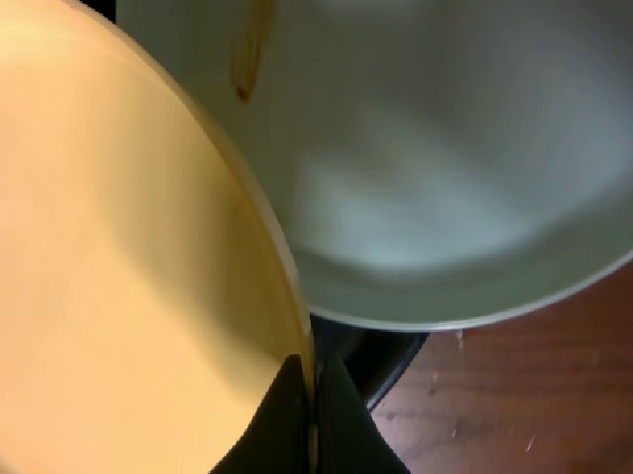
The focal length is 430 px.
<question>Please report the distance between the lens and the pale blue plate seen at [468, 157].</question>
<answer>0.151 metres</answer>
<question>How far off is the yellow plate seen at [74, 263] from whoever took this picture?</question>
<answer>0.133 metres</answer>
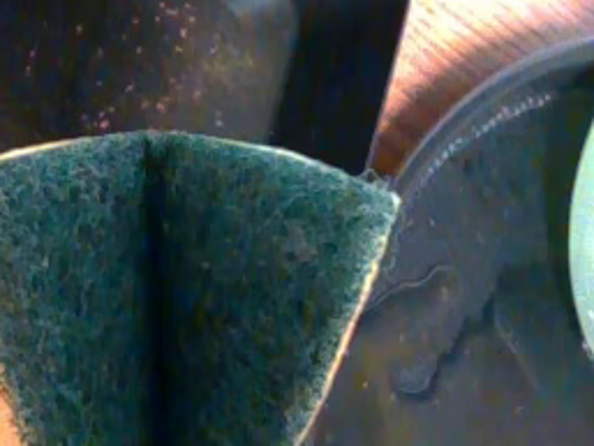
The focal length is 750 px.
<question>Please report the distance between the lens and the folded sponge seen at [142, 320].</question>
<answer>0.074 metres</answer>
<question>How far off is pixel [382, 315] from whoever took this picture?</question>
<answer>0.263 metres</answer>
